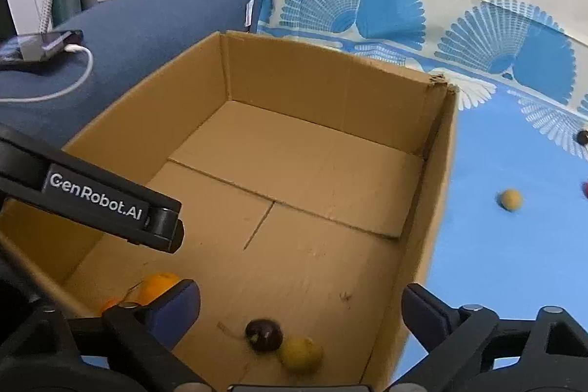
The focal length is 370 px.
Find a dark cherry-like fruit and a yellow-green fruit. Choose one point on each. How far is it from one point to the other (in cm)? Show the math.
Dark cherry-like fruit: pixel (263, 335), depth: about 24.6 cm
Yellow-green fruit: pixel (302, 354), depth: about 24.2 cm
Offset across the image: about 3.1 cm
Depth offset = 24.6 - 24.2 = 0.4 cm
Distance = sqrt(offset across the image^2 + depth offset^2) = sqrt(3.1^2 + 0.4^2) = 3.1 cm
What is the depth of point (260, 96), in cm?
44.6
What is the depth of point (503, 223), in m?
0.373
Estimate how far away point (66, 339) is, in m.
0.068
